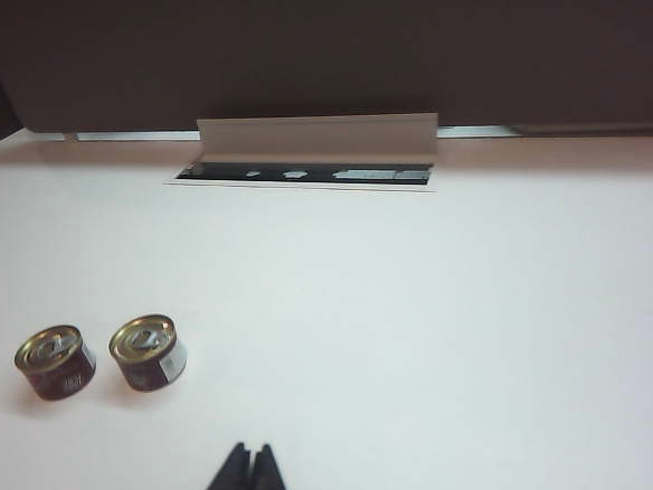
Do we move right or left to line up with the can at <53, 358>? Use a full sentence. Horizontally, the can at <53, 358> is offset from the gripper to the left.
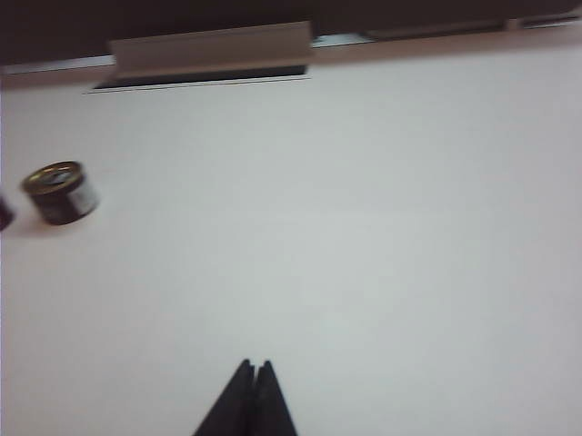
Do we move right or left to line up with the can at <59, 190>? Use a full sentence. Horizontally, the can at <59, 190> is offset from the gripper to the left.
